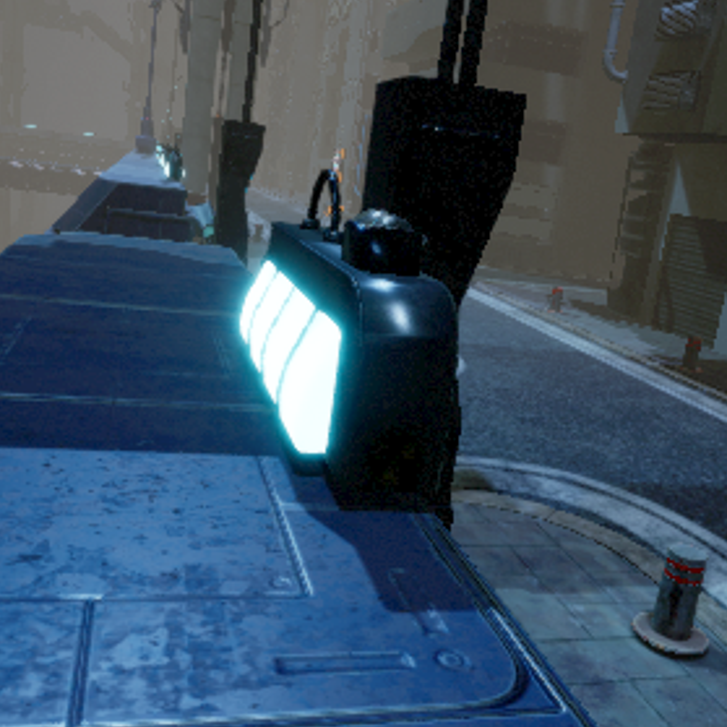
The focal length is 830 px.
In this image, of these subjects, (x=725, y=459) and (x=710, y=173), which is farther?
(x=710, y=173)

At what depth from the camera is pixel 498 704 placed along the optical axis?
1.03 meters

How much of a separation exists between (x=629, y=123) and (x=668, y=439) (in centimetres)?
938

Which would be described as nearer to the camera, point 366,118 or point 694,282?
point 694,282

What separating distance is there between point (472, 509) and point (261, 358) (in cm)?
510

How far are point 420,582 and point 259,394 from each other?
1.00 m

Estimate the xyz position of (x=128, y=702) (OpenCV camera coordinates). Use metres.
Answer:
(-0.26, 0.38, 0.95)

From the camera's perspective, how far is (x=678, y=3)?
48.9 feet

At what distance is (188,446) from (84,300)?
156 cm

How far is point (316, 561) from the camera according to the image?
1.33 meters

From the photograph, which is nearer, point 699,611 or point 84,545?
point 84,545

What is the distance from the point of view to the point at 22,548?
1256mm

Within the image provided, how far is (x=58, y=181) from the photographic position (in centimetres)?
5750

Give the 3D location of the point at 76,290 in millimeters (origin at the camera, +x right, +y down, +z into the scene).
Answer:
(-1122, -290, 3290)

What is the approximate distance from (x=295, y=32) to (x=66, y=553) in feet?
242

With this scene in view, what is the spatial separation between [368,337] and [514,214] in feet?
92.1

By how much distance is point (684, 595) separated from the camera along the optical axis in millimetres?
5043

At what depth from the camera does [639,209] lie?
62.0ft

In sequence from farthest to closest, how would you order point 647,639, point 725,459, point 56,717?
1. point 725,459
2. point 647,639
3. point 56,717

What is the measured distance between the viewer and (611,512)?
7.26 m

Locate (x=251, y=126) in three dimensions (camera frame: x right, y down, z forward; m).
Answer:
(-1.63, -3.47, 12.13)

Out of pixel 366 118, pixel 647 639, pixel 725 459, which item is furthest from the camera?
pixel 366 118

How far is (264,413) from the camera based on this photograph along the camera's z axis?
2.06 metres
